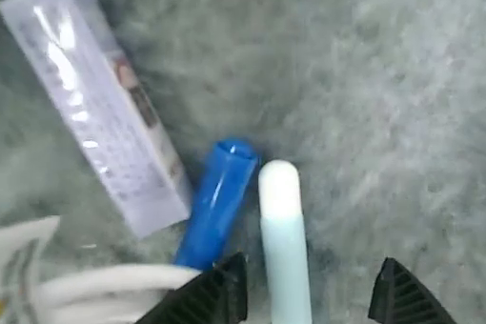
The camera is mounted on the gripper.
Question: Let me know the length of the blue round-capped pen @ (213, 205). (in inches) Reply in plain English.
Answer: The physical length of the blue round-capped pen @ (213, 205) comes to roughly 1.5 inches.

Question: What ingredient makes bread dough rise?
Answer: Usually yeast

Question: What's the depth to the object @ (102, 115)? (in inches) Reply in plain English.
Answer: Judging by eye, the object @ (102, 115) is 4.0 inches from the camera.

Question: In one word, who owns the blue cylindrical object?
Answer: Unknown

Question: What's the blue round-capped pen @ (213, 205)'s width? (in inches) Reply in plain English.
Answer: The breadth of the blue round-capped pen @ (213, 205) is about 0.5 inches.

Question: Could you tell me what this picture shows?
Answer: A close-up of a mottled grey surface holding a blue cylindrical object, a pale round-ended stick, a shiny lilac-white package and some white items, with black gripper fingers at the bottom edge.

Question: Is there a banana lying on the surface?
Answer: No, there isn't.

